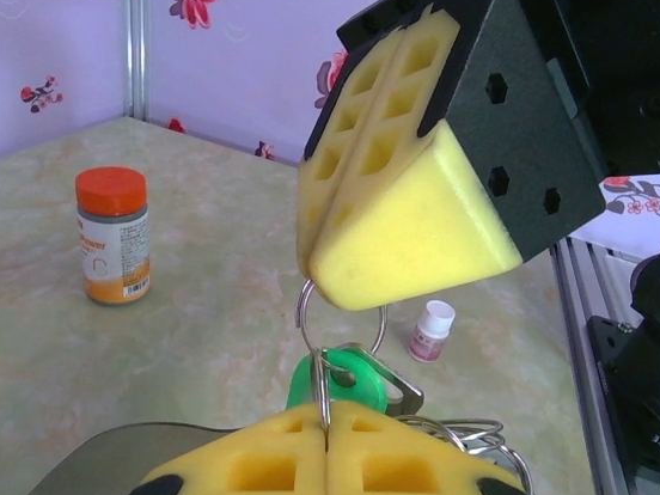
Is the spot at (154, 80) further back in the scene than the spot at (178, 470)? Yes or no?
Yes

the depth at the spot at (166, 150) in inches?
Approx. 27.7 inches

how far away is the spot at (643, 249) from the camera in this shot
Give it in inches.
Approx. 26.9 inches

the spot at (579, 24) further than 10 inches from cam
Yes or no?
No

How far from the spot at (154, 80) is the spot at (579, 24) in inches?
Approx. 32.3 inches

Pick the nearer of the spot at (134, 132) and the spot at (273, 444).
The spot at (273, 444)

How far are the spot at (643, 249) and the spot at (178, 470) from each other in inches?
Approx. 30.7 inches

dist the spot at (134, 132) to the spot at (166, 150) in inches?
Approx. 3.2 inches

